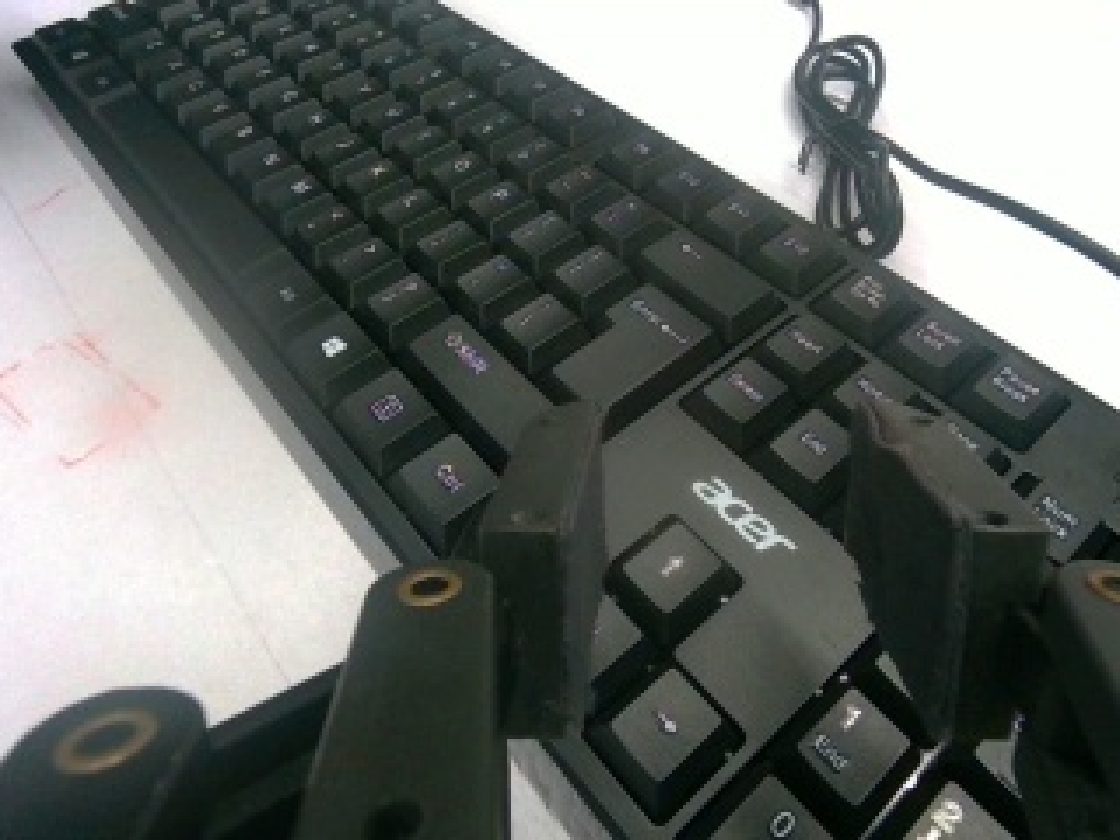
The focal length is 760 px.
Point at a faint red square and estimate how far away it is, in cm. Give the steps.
Location: (61, 393)
Edge pixels: (32, 438), (104, 357)
Span in the image = √((104 - 32)² + (438 - 357)²) = 108 px
Actual span ≈ 2.6 cm
Depth = focal length · actual span / span in the image = 760 · 2.6 / 108 = 18.3 cm
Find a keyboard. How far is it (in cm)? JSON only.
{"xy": [467, 257], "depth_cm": 18.6}
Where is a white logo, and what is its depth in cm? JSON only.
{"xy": [708, 491], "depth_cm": 14.8}
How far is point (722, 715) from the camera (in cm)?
12.3
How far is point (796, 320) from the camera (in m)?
0.169
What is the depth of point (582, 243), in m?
0.190
